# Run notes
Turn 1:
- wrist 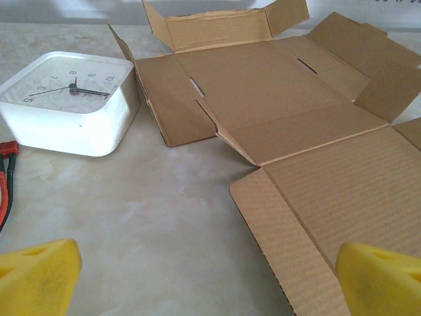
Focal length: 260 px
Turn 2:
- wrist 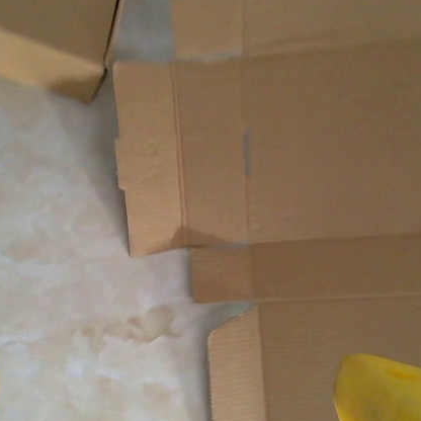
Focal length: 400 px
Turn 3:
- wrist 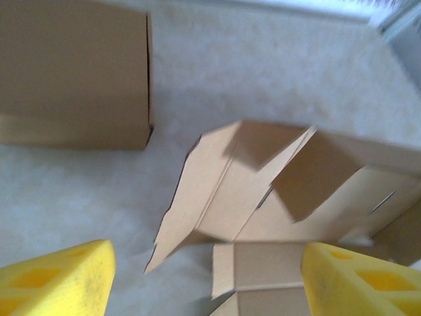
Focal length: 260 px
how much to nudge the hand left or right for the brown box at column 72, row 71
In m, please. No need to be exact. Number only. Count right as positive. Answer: -0.12
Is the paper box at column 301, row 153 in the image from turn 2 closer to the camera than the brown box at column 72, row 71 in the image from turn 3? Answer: no
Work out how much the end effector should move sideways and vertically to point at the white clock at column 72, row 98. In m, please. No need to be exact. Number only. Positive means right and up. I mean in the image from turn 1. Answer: -0.10, 0.03
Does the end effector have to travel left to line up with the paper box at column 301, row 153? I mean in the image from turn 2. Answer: no
